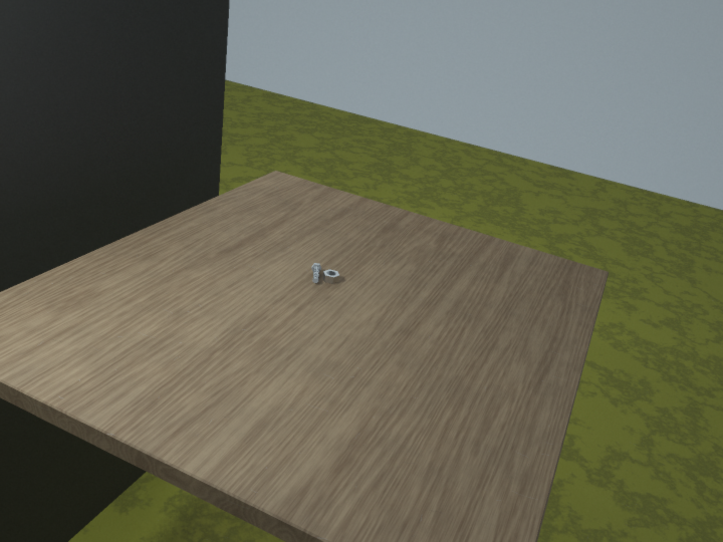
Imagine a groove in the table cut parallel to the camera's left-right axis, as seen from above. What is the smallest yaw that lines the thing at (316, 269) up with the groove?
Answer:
88 deg
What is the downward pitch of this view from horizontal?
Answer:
27 deg
